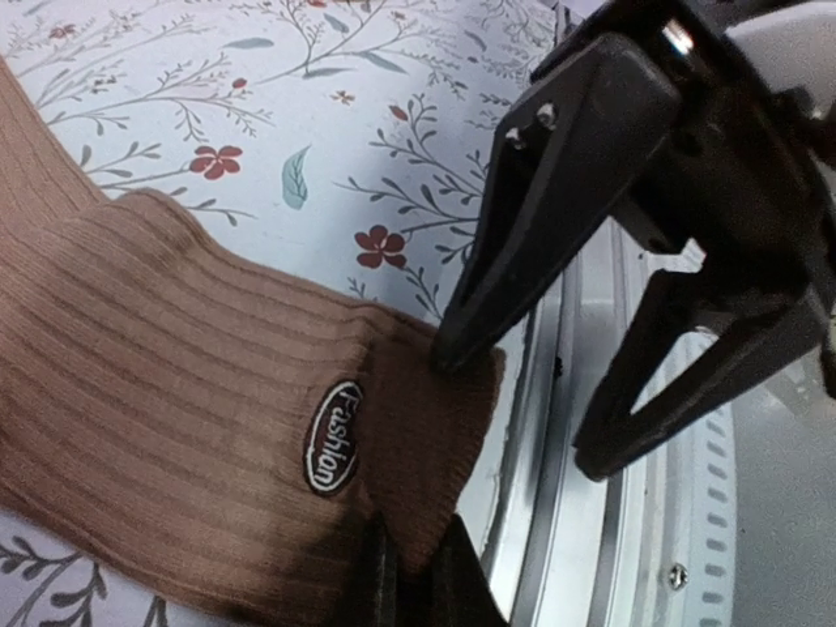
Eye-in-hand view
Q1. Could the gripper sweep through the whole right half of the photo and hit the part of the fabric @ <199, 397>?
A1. no

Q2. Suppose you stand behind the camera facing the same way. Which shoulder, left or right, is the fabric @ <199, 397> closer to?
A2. left

